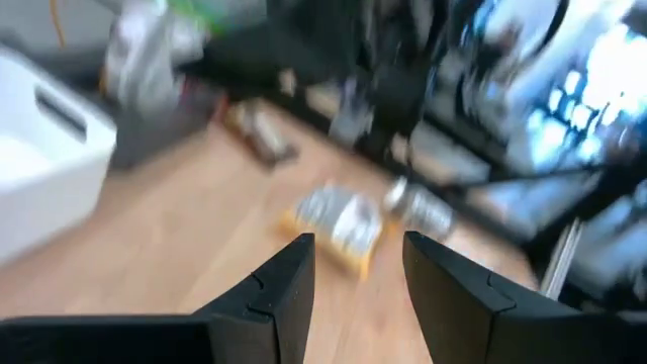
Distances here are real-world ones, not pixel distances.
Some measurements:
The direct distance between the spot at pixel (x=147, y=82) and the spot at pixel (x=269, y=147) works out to 168mm.
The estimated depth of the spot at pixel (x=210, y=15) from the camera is 376mm.
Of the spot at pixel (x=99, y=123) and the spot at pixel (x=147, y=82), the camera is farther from the spot at pixel (x=147, y=82).
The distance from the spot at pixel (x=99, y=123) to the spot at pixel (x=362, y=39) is 214mm.
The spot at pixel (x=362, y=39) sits 197mm from the camera.
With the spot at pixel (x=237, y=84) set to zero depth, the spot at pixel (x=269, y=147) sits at 250mm.
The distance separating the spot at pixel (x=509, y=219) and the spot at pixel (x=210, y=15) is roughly 634mm.
